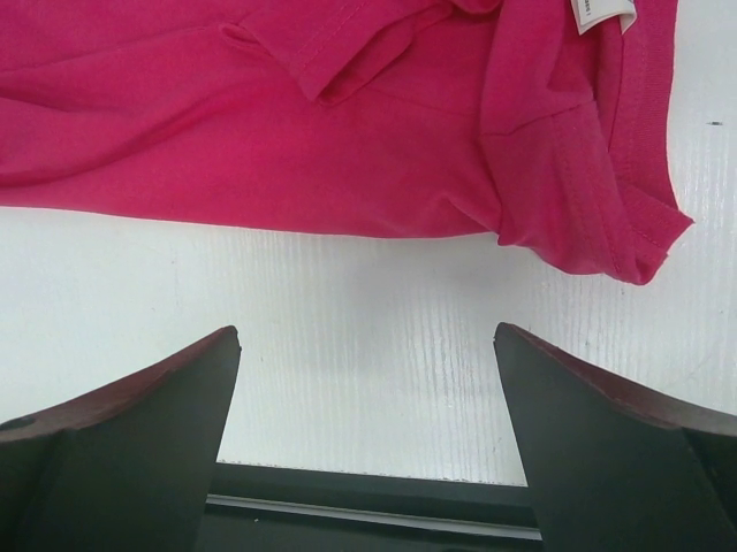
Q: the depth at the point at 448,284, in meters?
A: about 0.248 meters
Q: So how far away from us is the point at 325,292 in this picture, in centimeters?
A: about 27.4 centimeters
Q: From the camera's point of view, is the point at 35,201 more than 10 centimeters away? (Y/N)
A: Y
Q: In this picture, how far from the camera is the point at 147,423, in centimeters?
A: about 8.7 centimeters
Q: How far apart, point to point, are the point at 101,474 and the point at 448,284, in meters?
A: about 0.199 meters
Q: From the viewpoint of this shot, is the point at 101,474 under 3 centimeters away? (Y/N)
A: N
